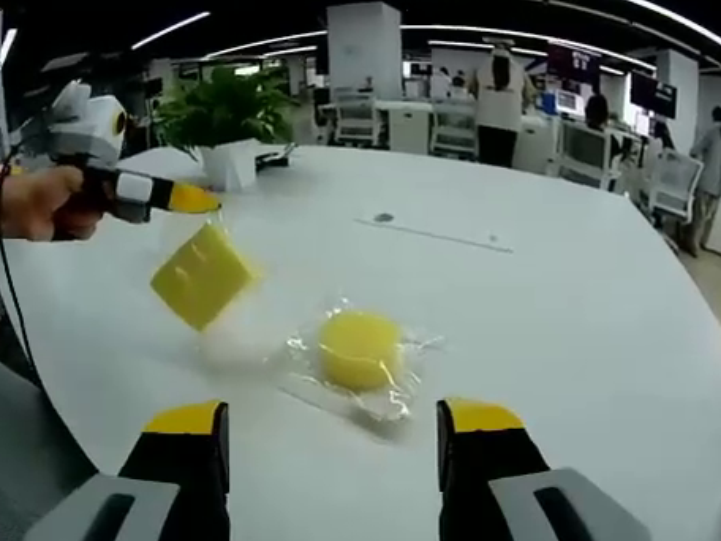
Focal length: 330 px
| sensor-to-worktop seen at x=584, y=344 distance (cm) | 33.7 |
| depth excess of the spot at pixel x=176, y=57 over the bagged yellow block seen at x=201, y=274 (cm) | 423.4 |
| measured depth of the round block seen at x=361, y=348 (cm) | 30.1 |
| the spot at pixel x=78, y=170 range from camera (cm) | 19.8 |
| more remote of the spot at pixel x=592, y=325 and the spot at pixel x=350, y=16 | spot at pixel x=350, y=16 |
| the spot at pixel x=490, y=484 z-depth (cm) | 6.3 |
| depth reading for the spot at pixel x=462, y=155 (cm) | 301.7 |
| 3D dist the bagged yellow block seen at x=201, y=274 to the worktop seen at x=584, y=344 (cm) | 43.4 |
